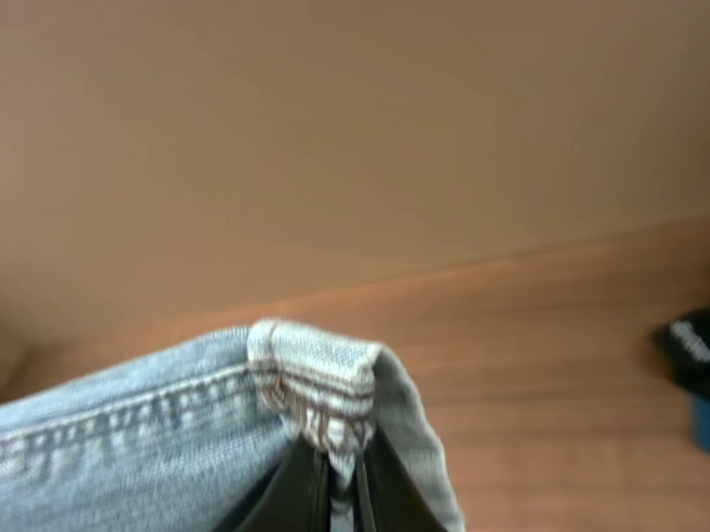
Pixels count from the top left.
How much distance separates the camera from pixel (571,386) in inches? 21.6
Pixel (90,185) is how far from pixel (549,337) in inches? 25.6
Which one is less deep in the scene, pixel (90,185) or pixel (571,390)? pixel (571,390)
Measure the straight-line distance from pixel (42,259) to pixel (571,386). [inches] 32.9
